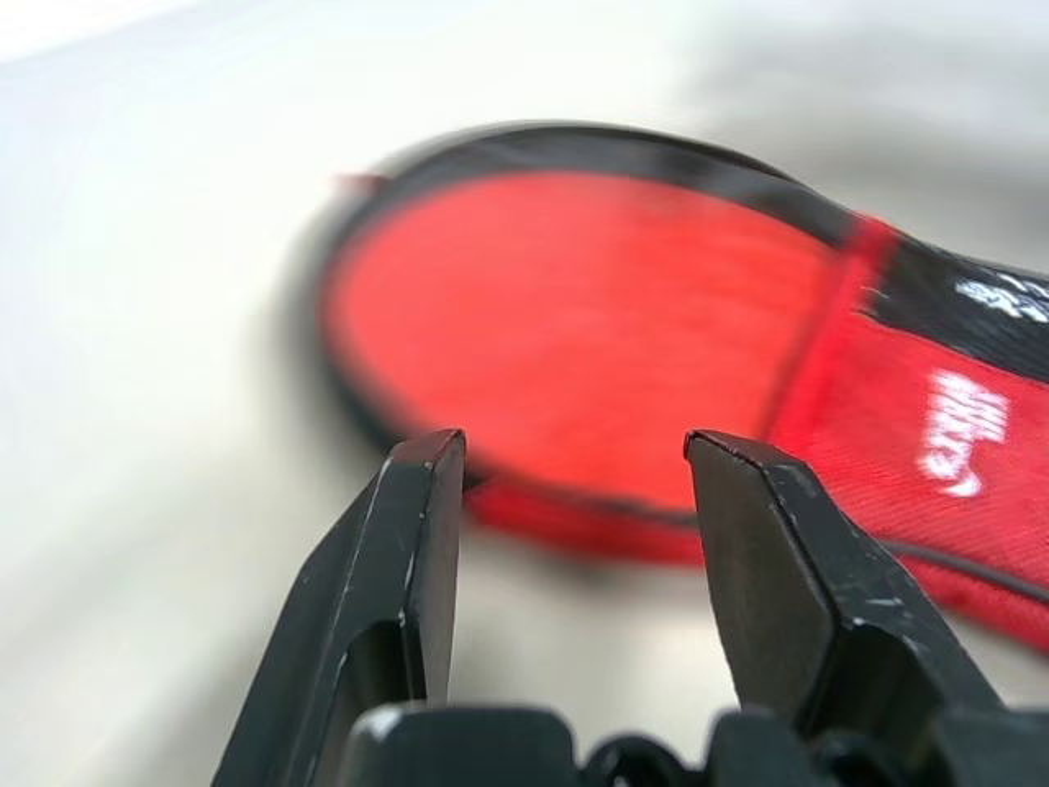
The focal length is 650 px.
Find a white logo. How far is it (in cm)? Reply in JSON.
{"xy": [967, 413], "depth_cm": 18.2}
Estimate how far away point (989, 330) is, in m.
0.202
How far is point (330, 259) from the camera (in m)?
0.219
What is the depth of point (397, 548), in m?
0.068
